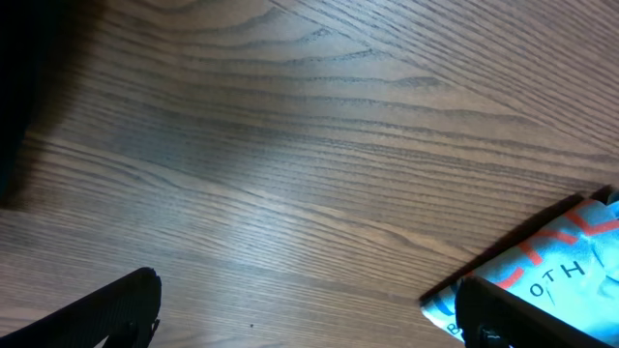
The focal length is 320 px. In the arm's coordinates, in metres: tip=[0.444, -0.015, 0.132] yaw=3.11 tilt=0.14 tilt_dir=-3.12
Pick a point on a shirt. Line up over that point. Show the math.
Shirt: pixel (565, 256)
Going straight down, the gripper lands at: (281, 137)
Offset right in the picture ~ 0.227 m
Offset up in the picture ~ -0.098 m
Picture right, in the arm's axes = (cos(yaw), sin(yaw)) = (cos(3.11), sin(3.11)) = (-1.000, 0.032)
Picture up, in the arm's axes = (-sin(yaw), cos(yaw)) = (-0.032, -1.000)
Move = offset right * picture right + offset up * picture up = 0.227 * (-1.000, 0.032) + (-0.098) * (-0.032, -1.000) = (-0.224, 0.105) m
Goal = tip + move = (0.444, -0.015) + (-0.224, 0.105) = (0.220, 0.090) m
Distance to move = sqrt((-0.224)**2 + 0.105**2) = 0.247 m
Already lined up (within 0.02 m)? 0.247 >= 0.02, so no
